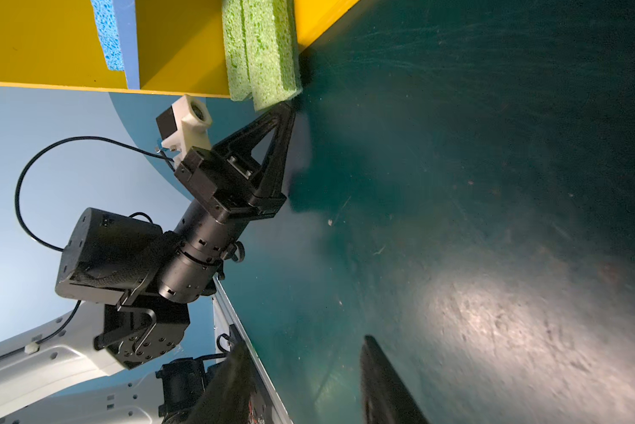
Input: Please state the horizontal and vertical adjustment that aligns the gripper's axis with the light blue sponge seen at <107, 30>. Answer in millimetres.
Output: Left by 144 mm, then up by 90 mm.
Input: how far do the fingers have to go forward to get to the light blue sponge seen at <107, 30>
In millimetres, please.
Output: 187 mm.
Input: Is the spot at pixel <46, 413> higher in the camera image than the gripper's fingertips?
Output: No.
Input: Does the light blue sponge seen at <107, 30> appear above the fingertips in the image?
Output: Yes.
